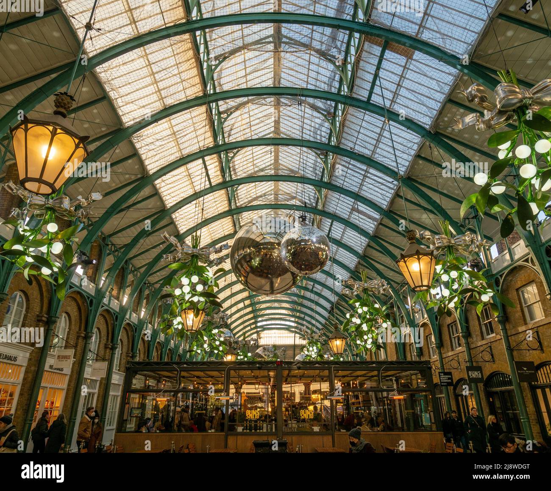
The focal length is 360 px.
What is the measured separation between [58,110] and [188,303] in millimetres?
4776

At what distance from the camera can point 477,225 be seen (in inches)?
546

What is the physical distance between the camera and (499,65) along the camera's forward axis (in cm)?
952

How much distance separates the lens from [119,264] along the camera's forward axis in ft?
56.9

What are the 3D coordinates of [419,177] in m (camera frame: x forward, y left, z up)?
(14.91, -6.04, 2.86)

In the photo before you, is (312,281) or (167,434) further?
(312,281)

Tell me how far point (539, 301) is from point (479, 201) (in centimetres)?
1148

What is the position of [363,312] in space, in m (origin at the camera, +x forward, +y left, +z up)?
(10.52, -2.61, -2.00)

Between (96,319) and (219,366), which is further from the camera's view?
(96,319)

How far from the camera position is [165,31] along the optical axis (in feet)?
32.0

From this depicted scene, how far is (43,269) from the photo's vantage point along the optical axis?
13.4ft

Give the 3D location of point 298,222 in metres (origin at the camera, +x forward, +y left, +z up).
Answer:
(3.45, -0.22, 0.22)

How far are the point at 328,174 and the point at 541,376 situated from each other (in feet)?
38.1

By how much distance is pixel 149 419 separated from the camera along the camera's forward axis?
1394 centimetres

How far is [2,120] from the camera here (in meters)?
8.88

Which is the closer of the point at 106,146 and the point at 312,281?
the point at 106,146

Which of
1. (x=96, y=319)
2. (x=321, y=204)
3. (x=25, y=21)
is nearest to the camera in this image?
(x=25, y=21)

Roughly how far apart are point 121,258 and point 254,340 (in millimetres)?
10061

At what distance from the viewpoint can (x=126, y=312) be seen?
19484 millimetres

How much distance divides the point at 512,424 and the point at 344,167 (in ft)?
41.7

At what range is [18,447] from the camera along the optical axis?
287 inches

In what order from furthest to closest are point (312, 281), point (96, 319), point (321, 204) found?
1. point (312, 281)
2. point (321, 204)
3. point (96, 319)

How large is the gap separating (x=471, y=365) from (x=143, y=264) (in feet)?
59.4
